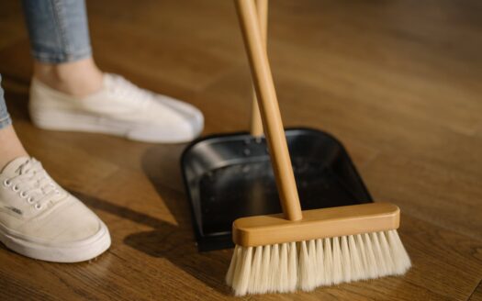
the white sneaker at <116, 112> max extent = 0.9 ft.
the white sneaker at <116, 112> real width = 0.3 ft.
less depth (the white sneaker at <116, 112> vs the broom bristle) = The broom bristle.
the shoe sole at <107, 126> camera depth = 4.8 ft.
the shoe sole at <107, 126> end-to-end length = 0.8 ft.
